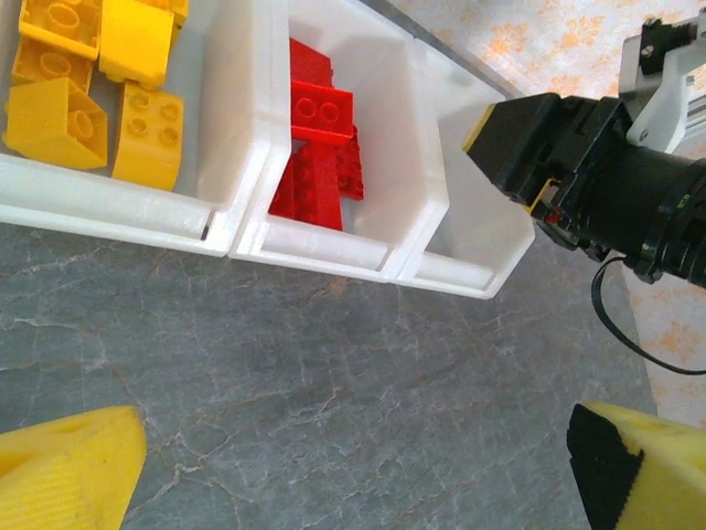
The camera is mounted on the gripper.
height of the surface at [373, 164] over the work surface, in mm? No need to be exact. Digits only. 35
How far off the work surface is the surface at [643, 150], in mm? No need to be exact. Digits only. 186
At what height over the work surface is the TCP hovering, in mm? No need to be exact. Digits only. 162
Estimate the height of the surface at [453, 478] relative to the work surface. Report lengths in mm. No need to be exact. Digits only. 0
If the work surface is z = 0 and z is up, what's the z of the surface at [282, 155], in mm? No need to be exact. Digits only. 79
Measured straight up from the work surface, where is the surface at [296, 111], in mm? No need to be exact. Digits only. 47
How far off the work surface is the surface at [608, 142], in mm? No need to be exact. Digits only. 176
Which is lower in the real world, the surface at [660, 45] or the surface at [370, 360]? surface at [370, 360]
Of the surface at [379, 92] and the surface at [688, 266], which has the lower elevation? surface at [379, 92]
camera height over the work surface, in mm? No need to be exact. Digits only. 241
